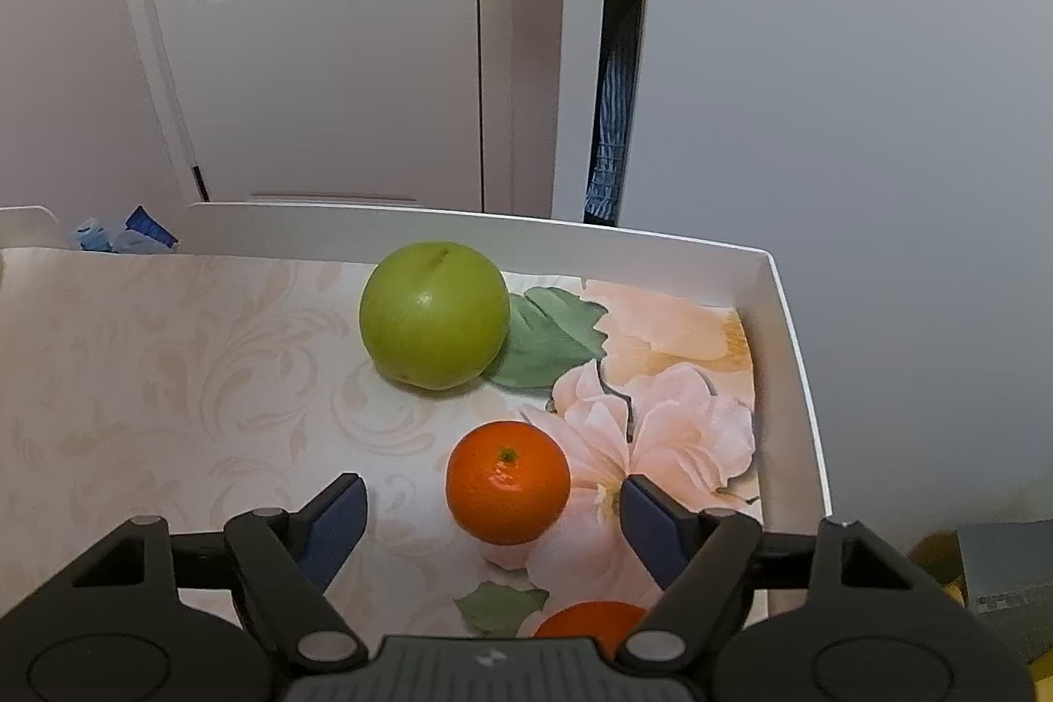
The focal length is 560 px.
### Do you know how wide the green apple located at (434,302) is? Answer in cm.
I'd estimate 5.1 centimetres.

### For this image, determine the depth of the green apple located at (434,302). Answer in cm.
Around 17.8 centimetres.

